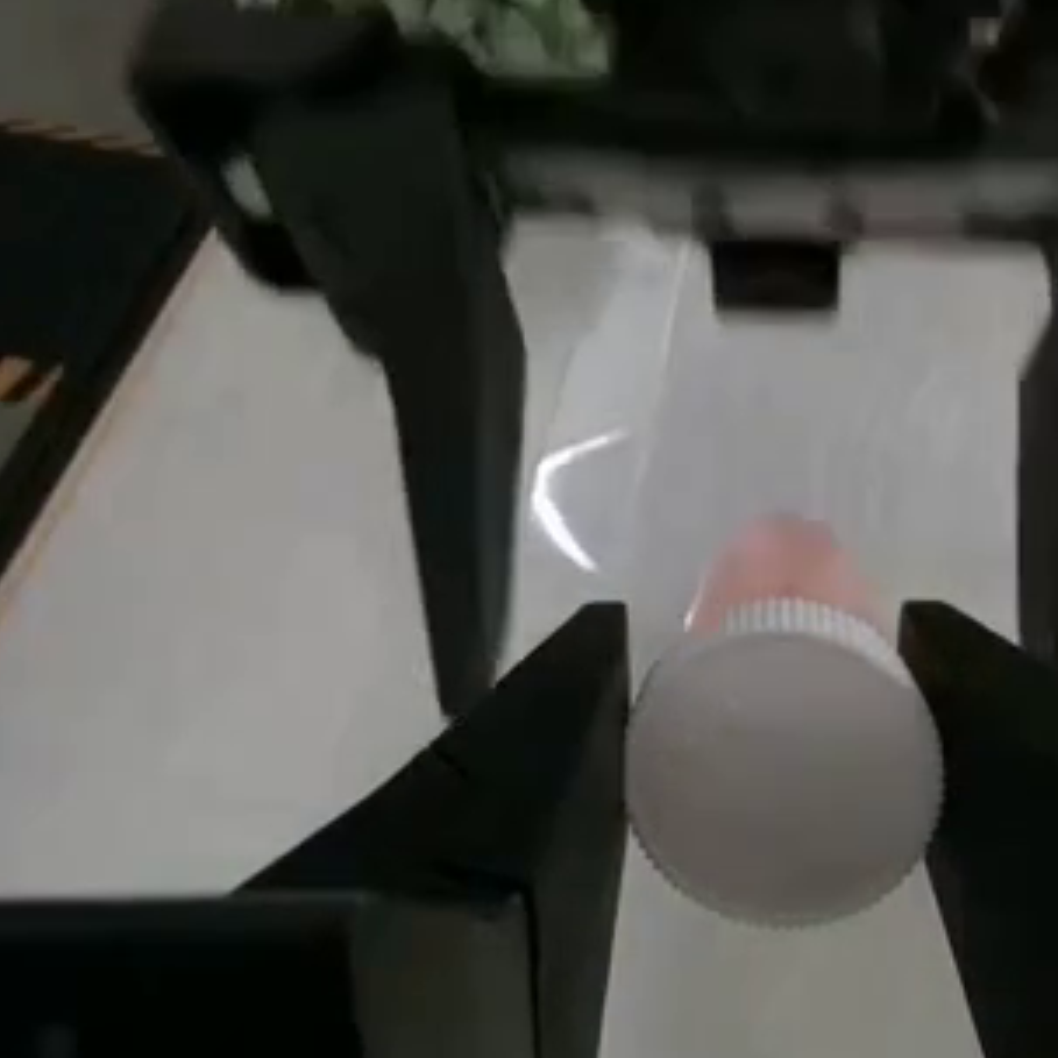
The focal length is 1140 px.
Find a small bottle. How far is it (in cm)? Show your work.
Pixel: (780, 752)
Opposite edges: (629, 803), (902, 670)
Size in pixels = √((902 − 629)² + (803 − 670)²) = 304 px
Actual size ≈ 2.2 cm
Distance = focal length × actual size ÷ size in pixels = 1140 × 2.2 ÷ 304 = 8.2 cm
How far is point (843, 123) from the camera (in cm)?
15.6
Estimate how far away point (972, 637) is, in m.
0.097
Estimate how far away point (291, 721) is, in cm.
36.2
